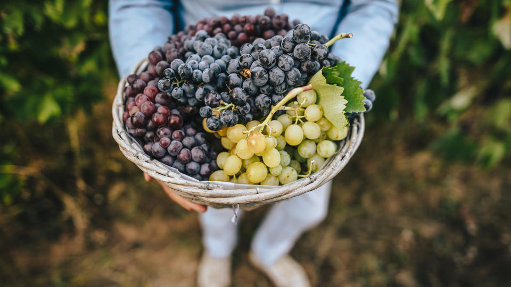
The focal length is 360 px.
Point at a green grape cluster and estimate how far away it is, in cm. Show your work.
Pixel: (278, 145)
Endpoints: (210, 177), (346, 127)
Span in pixels = √((346 - 210)² + (177 - 127)²) = 145 px
Actual span ≈ 21.7 cm
Depth = focal length · actual span / span in pixels = 360 · 21.7 / 145 = 53.9 cm
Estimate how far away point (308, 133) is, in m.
0.525
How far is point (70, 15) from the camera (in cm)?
80.4
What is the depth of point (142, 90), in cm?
55.0
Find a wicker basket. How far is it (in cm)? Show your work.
Pixel: (224, 188)
Endpoints: (122, 152), (329, 180)
Span in pixels = √((329 - 122)² + (180 - 152)²) = 209 px
Actual span ≈ 29.4 cm
Depth = focal length · actual span / span in pixels = 360 · 29.4 / 209 = 50.6 cm
